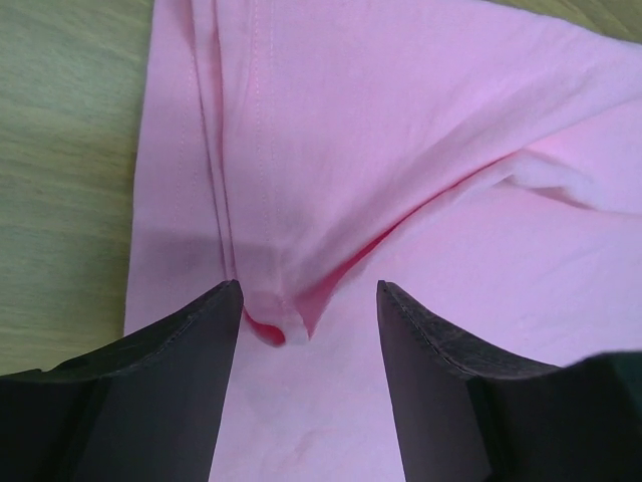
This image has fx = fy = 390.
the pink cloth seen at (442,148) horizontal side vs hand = right
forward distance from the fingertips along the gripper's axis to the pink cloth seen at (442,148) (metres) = 0.084
